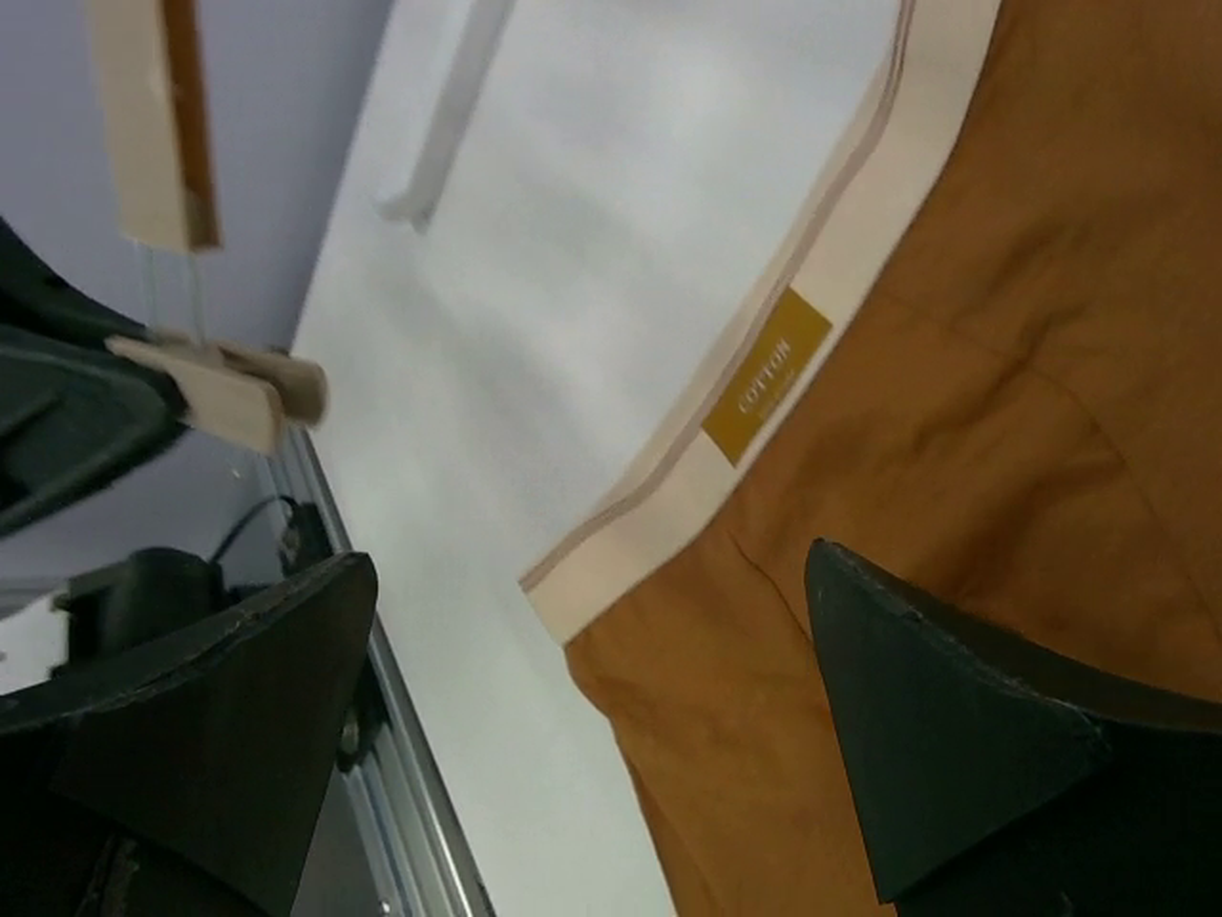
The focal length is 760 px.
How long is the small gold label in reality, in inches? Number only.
2.2
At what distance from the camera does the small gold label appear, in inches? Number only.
9.4
